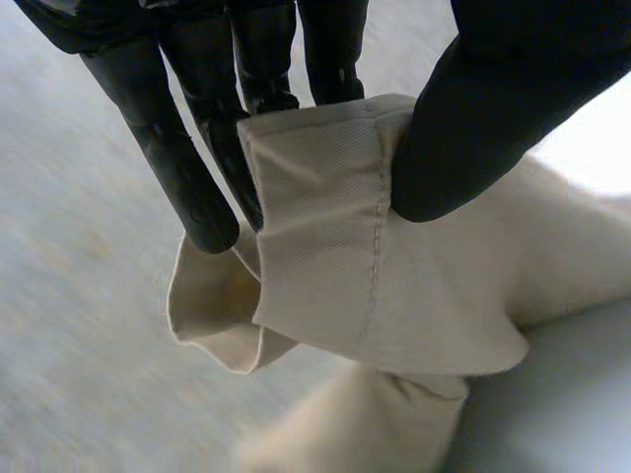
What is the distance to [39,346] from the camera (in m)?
0.53

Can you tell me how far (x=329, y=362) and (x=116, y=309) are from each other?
32.9 cm

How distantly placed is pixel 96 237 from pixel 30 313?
13.4 centimetres

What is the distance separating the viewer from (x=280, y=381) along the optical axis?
1.956 feet

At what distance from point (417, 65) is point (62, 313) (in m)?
0.71

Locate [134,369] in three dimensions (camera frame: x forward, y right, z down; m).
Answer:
(0.555, -0.263, 0.187)

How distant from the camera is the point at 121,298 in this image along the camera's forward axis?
0.56 meters

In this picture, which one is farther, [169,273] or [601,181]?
[169,273]

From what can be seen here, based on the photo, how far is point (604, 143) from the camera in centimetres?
51.3

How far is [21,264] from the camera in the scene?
538 millimetres

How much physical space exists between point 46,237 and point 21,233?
0.110 ft

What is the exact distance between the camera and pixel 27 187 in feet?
1.80

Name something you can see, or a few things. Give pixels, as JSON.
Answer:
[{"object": "folded beige hem", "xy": [375, 286]}]

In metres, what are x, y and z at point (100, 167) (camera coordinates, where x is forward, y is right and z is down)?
(0.572, -0.322, -0.108)

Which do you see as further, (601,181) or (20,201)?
(20,201)

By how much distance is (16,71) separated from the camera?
0.56 m

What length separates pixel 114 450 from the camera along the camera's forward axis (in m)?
0.54

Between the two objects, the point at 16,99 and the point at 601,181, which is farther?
the point at 16,99
